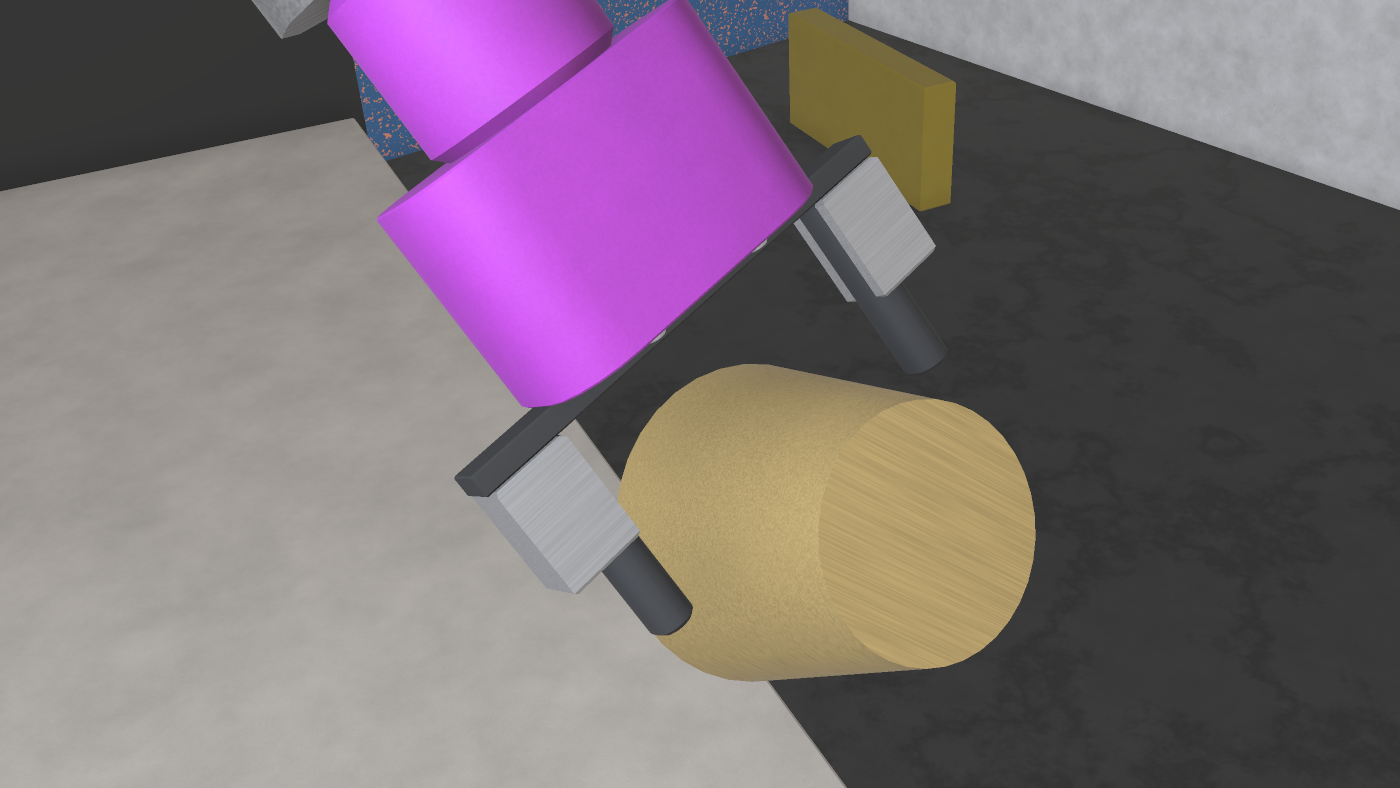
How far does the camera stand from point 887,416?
12.42 inches

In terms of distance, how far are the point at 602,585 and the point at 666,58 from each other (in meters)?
0.579

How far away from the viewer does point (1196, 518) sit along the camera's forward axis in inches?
81.63

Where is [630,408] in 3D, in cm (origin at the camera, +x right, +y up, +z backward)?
(-11.8, -2.5, -239.8)

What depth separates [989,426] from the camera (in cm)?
32.9

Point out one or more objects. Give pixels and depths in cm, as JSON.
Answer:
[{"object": "cup", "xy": [829, 524], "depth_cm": 30.7}]

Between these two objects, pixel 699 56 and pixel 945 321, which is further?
pixel 945 321

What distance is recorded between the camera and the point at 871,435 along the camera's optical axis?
313 mm

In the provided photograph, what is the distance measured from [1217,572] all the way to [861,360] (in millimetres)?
744

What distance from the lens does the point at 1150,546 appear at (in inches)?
79.75

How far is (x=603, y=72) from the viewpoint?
0.302 metres

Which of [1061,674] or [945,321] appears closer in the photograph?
[1061,674]

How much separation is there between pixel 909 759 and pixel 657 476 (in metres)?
1.446

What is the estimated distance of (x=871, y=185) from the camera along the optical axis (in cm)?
35.3

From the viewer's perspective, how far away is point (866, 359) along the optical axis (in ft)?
8.173

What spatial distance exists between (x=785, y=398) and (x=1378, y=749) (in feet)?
5.307

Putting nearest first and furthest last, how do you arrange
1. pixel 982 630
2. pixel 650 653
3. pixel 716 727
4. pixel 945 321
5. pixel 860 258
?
pixel 982 630
pixel 860 258
pixel 716 727
pixel 650 653
pixel 945 321

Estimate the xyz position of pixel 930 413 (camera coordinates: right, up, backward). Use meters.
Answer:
(0.052, -0.004, -0.321)
